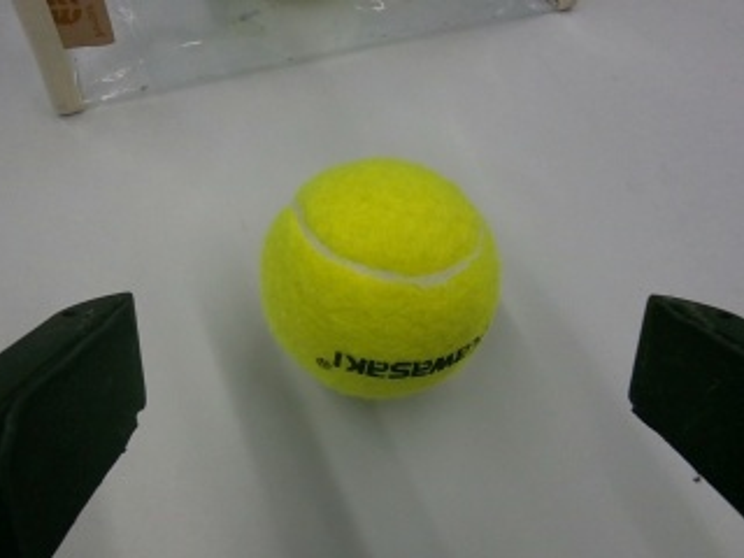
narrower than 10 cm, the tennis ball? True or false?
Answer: True
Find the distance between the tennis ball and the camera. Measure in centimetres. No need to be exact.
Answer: Around 11 cm
